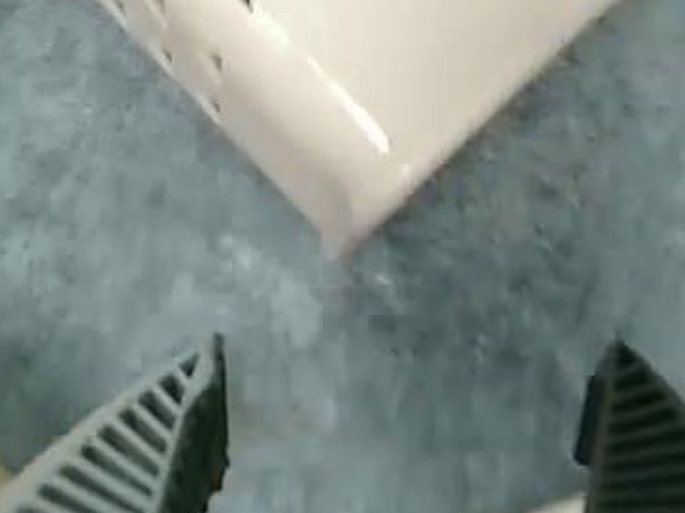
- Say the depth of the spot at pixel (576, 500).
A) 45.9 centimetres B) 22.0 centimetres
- B
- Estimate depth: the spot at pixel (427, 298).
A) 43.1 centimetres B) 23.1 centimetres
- B
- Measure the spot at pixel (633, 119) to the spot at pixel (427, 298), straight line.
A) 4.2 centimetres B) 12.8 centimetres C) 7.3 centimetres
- C
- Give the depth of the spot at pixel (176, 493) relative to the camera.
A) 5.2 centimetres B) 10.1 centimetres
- B
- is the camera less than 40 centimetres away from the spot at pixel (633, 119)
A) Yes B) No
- A
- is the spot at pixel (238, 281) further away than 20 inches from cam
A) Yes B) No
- B
